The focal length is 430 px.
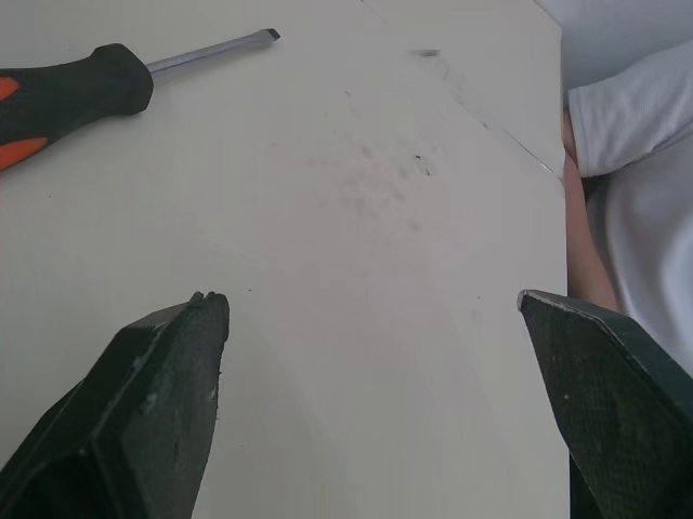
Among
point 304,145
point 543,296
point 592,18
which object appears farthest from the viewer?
point 592,18

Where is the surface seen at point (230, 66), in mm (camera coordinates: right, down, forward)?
(-57, -96, 206)

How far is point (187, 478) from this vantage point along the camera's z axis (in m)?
0.074

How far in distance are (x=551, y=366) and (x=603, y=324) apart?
2.2 cm

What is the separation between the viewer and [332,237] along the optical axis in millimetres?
198

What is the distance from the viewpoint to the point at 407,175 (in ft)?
0.809

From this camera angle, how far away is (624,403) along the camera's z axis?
0.209 ft

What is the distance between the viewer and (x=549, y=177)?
13.85 inches

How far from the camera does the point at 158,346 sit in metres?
0.066

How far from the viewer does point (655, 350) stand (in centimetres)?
6.5

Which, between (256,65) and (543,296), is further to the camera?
(256,65)

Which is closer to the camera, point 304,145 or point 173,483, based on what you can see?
point 173,483

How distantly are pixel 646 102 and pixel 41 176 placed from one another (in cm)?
68.1

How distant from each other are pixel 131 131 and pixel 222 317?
0.107 metres

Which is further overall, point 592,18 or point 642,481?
point 592,18

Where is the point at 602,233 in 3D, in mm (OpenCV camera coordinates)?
(340, -40, 560)

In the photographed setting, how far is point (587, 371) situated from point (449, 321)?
5.36 inches

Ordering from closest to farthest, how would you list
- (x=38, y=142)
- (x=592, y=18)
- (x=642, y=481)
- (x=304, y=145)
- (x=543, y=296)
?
(x=642, y=481) < (x=543, y=296) < (x=38, y=142) < (x=304, y=145) < (x=592, y=18)

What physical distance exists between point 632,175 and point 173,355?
67.1 cm

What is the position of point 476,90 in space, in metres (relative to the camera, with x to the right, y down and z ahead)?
(0.104, -0.137, 0.336)

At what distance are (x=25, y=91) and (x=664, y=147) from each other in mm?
685

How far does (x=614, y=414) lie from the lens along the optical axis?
0.066 metres

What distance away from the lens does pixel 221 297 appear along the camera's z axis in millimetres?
102
